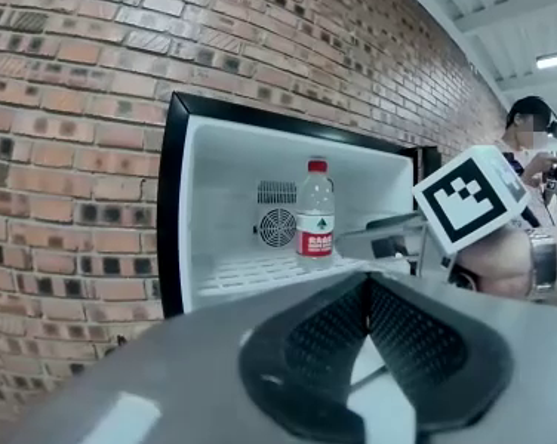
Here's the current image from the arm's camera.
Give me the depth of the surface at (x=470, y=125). That's 1247 millimetres.
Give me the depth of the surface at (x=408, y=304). That's 77 millimetres.
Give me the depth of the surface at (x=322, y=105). That's 691 millimetres.
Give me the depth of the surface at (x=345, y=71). That's 704 millimetres.
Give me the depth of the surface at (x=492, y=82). That's 1527 millimetres.
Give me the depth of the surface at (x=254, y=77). That's 591 millimetres.
